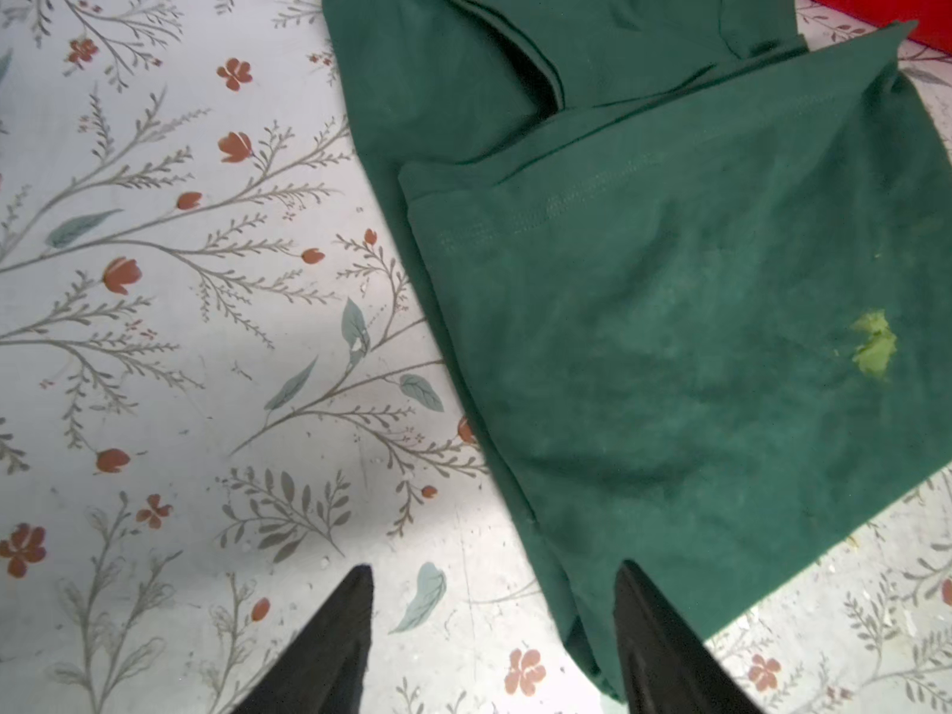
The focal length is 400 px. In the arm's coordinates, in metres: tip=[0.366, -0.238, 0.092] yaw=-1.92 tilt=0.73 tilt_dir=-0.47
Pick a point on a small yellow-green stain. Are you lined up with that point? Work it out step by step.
Small yellow-green stain: pixel (876, 350)
Where the gripper would land if it went straight down: (468, 537)
Gap right in the image ≈ 0.187 m
Gap up in the image ≈ 0.076 m
Image right, in the arm's axes = (cos(yaw), sin(yaw)) = (cos(-1.92), sin(-1.92)) = (-0.342, -0.940)
Image up, in the arm's axes = (-sin(yaw), cos(yaw)) = (0.940, -0.342)
Move = gap right * image right + gap up * image up = 0.187 * (-0.342, -0.940) + 0.076 * (0.940, -0.342) = (0.007, -0.202) m
Target = tip + move = (0.366, -0.238) + (0.007, -0.202) = (0.373, -0.440) m
Distance to move = sqrt(0.007^2 + (-0.202)^2) = 0.202 m
Lined up (within 0.02 m)? 0.202 >= 0.02, so no
